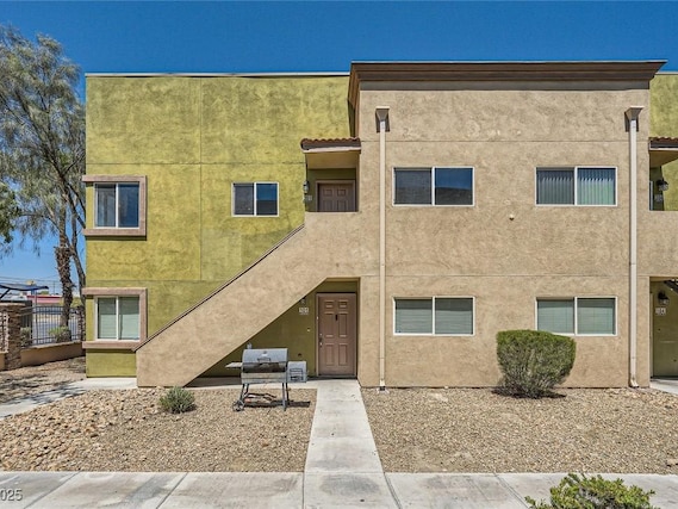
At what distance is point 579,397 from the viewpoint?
32.4ft

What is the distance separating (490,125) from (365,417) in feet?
26.1

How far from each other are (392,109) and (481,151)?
2.60 metres

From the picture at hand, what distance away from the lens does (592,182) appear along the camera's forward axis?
10.8m

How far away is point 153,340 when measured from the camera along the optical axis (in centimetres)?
1057

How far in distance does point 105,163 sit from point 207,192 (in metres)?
3.25

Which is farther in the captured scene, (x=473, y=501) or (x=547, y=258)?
(x=547, y=258)

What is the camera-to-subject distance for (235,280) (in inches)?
413

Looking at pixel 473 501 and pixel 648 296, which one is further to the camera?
pixel 648 296

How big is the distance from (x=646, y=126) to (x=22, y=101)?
870 inches

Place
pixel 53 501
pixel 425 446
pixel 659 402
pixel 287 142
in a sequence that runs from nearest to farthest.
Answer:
pixel 53 501 < pixel 425 446 < pixel 659 402 < pixel 287 142

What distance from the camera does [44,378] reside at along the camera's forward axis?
40.7 ft

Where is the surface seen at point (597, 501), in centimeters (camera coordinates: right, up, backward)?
(227, -217, -365)

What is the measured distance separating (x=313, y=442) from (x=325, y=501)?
194cm

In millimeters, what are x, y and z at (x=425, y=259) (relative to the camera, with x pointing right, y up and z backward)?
(2258, -123, -10728)

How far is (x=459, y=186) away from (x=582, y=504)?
8.32 meters

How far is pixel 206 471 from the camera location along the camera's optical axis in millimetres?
6060

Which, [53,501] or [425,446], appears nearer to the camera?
[53,501]

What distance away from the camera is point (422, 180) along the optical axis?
10.9 metres

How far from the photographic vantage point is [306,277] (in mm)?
10502

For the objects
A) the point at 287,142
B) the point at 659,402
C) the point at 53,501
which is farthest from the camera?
the point at 287,142

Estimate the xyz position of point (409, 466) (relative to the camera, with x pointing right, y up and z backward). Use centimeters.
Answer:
(106, -321, -625)

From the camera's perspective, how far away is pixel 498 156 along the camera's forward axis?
35.5 feet
